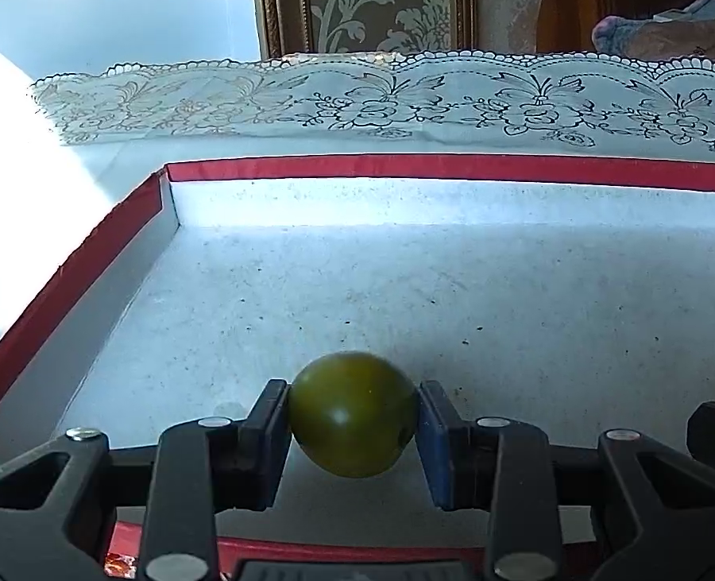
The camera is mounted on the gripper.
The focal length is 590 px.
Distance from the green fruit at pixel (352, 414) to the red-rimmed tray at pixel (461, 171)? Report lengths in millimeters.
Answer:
I get 163 millimeters.
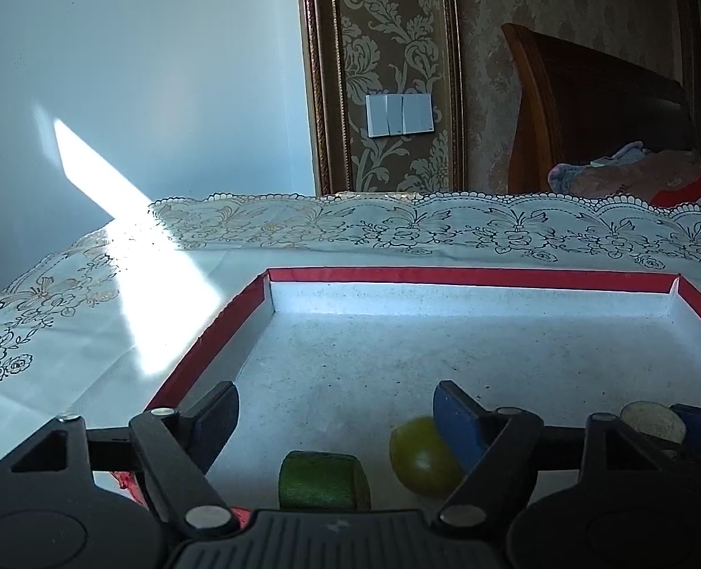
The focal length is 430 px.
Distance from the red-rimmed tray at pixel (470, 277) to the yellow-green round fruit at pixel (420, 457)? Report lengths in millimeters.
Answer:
I get 162 millimeters.
